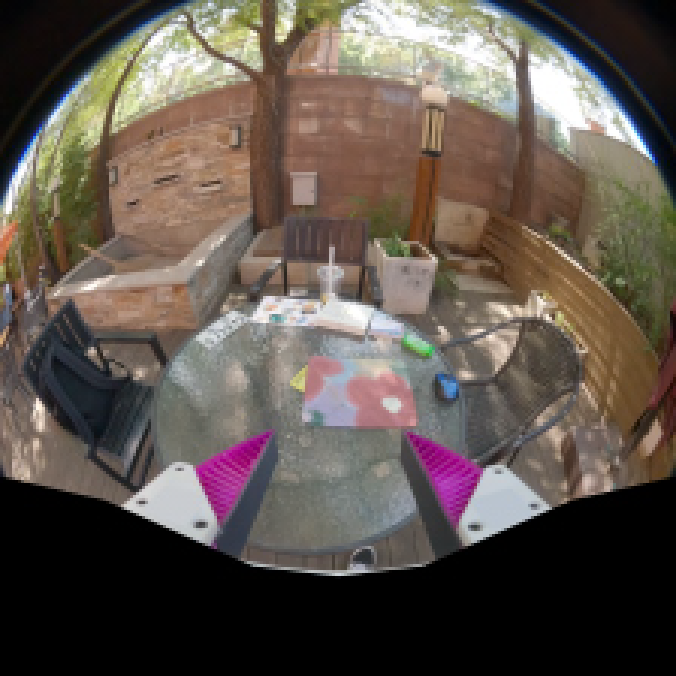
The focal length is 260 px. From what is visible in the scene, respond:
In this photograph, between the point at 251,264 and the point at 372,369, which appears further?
the point at 251,264

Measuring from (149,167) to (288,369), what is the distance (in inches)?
154.33

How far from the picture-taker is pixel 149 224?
286.6 cm

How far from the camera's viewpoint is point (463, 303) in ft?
7.788

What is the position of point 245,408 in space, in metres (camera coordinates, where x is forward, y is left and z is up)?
(0.528, 0.198, -0.154)

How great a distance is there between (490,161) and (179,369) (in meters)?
4.290

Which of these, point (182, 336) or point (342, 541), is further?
point (182, 336)

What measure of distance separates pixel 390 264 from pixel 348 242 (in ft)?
1.847

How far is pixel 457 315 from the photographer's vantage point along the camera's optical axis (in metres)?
2.191

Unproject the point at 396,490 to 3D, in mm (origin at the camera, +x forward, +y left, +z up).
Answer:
(404, -104, -272)

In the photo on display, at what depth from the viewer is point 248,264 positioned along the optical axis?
2.318 meters

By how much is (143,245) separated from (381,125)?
383.3 cm

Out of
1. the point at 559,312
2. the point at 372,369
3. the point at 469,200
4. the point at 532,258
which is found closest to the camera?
the point at 372,369

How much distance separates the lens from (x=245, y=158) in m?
2.544

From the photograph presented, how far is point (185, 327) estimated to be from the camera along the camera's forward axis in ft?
6.058

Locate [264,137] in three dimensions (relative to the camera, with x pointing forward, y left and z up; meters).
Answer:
(2.300, 0.860, 2.313)

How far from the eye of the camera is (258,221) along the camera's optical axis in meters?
3.050

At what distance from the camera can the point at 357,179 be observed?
9.898ft

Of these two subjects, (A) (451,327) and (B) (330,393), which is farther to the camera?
(A) (451,327)

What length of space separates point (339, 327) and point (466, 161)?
142.93 inches

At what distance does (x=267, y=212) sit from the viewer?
2.953 m

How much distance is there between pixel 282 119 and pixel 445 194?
2.439 meters

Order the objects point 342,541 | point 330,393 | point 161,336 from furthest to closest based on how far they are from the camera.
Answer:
1. point 161,336
2. point 330,393
3. point 342,541
